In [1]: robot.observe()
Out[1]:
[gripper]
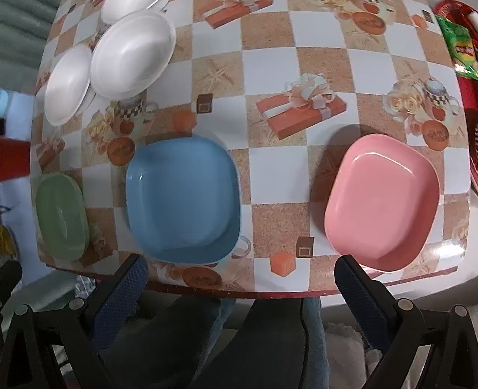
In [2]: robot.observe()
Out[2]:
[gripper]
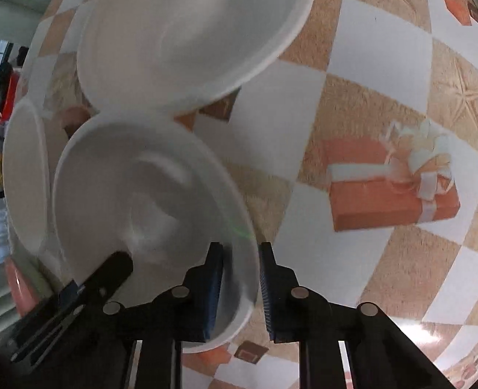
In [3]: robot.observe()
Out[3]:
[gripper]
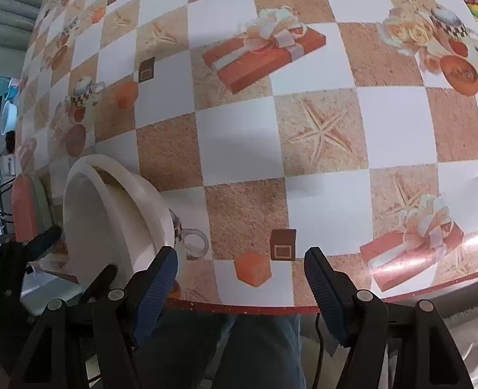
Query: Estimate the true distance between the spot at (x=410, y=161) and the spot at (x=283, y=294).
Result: 14.8 cm.
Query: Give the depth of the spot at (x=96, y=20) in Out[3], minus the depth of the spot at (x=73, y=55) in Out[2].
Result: 3.1 cm.
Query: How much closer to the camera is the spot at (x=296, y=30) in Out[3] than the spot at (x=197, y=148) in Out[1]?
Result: 9.1 cm.
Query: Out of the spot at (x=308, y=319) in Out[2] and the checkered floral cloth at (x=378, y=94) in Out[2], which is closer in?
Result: The spot at (x=308, y=319) in Out[2].
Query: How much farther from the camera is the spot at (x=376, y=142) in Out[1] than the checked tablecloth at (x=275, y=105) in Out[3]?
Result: 4.2 cm.
